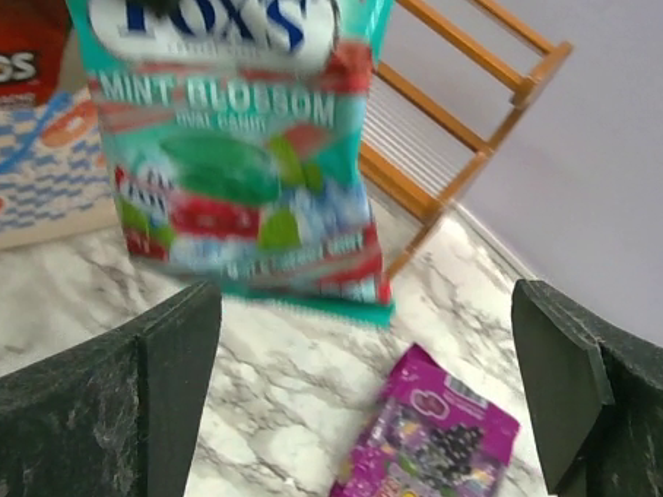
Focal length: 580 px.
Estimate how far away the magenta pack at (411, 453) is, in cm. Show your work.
Physical size ≈ 13.0 cm
Endpoints: (363, 429), (495, 495)
Apparent size = √((495 − 363)² + (495 − 429)²) = 148 px
Depth = focal length × physical size / apparent size = 580 × 13.0 / 148 = 50.9 cm
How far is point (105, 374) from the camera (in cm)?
8.7
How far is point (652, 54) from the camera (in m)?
0.585
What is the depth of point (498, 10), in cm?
54.6
